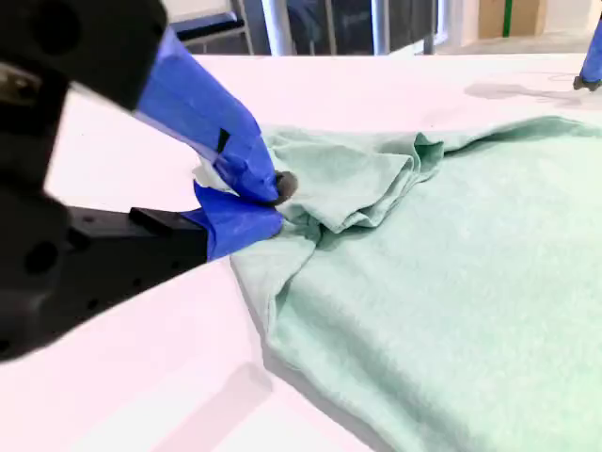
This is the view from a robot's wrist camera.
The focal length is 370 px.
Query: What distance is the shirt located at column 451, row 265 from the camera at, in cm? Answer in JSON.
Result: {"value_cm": 14.5}
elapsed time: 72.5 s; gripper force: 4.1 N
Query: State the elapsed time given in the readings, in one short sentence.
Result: The elapsed time is 72.5 s.
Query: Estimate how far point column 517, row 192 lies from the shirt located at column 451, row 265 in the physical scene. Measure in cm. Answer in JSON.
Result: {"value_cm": 7.1}
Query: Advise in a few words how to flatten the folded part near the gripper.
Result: Grip the edge and pull gently outward.
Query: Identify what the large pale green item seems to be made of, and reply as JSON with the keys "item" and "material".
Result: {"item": "large pale green item", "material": "fabric"}
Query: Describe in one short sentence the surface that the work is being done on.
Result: It is a smooth, white tabletop.
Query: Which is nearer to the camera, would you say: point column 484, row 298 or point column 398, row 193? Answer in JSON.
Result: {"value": "point column 484, row 298"}
